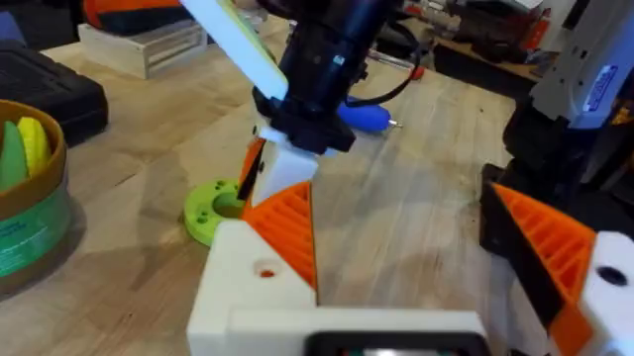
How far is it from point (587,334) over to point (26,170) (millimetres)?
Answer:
Roughly 332 millimetres.
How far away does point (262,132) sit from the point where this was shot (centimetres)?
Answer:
Roughly 25.9 centimetres.
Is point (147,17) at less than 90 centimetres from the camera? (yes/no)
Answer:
Yes.
